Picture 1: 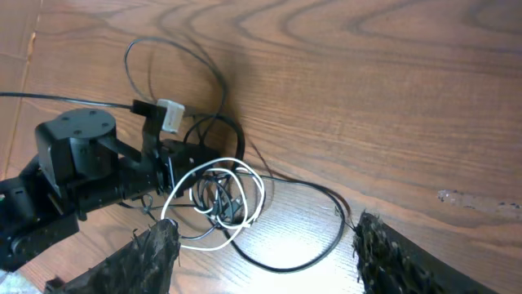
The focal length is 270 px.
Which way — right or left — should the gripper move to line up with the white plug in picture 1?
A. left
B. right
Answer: A. left
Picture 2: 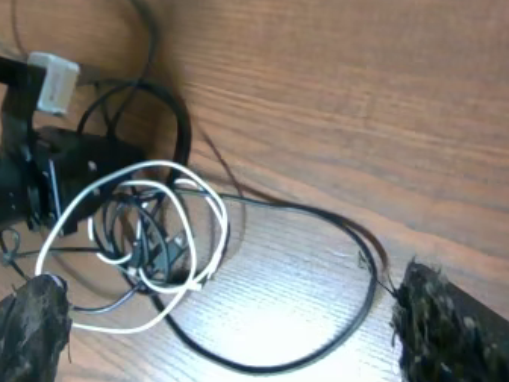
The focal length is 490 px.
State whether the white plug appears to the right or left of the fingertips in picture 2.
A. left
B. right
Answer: A. left
